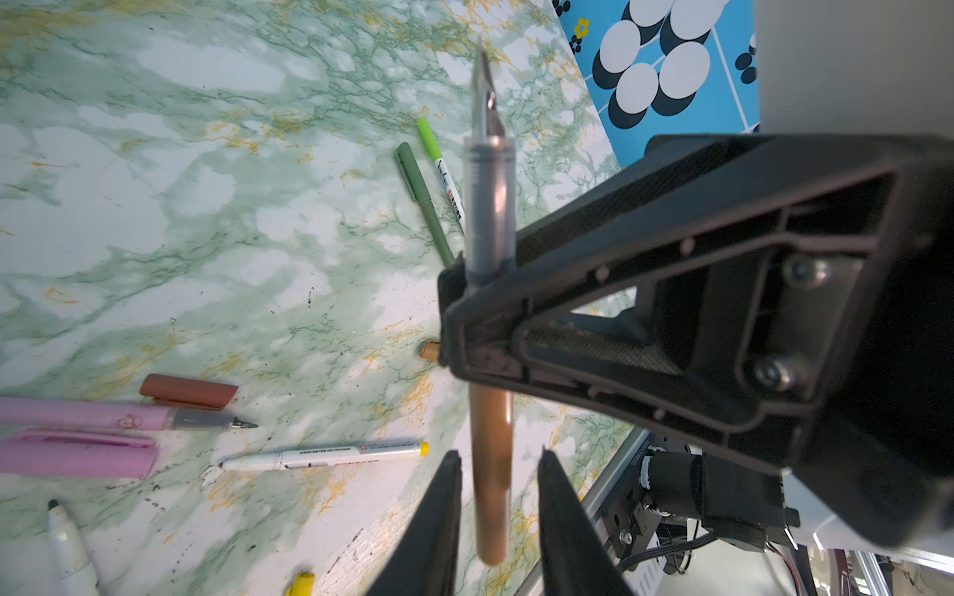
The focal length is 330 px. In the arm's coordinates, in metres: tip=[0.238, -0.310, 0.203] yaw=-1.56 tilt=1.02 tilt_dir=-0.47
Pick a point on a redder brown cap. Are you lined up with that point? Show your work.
Redder brown cap: pixel (188, 391)
Where the gripper would land if it went straight down: (494, 468)
Offset right in the image ≈ -0.082 m
Offset up in the image ≈ 0.028 m
Image right, in the arm's axes = (cos(yaw), sin(yaw)) = (cos(-1.56), sin(-1.56)) = (0.011, -1.000)
Image up, in the arm's axes = (-sin(yaw), cos(yaw)) = (1.000, 0.011)
Move = offset right × image right + offset up × image up = -0.082 × (0.011, -1.000) + 0.028 × (1.000, 0.011) = (0.027, 0.082) m
Target = tip + move = (0.238, -0.310) + (0.027, 0.082) = (0.265, -0.228) m
Distance to move = √(0.027² + 0.082²) = 0.086 m
Lined up (within 0.02 m)? 0.086 ≥ 0.02, so no
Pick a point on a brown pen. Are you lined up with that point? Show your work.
Brown pen: pixel (487, 206)
Where the gripper would land if it went straight down: (494, 468)
Offset right in the image ≈ -0.031 m
Offset up in the image ≈ 0.048 m
Image right, in the arm's axes = (cos(yaw), sin(yaw)) = (cos(-1.56), sin(-1.56)) = (0.011, -1.000)
Image up, in the arm's axes = (-sin(yaw), cos(yaw)) = (1.000, 0.011)
Move = offset right × image right + offset up × image up = -0.031 × (0.011, -1.000) + 0.048 × (1.000, 0.011) = (0.048, 0.032) m
Target = tip + move = (0.238, -0.310) + (0.048, 0.032) = (0.286, -0.278) m
Distance to move = √(0.048² + 0.032²) = 0.058 m
Lined up (within 0.02 m)? 0.058 ≥ 0.02, so no
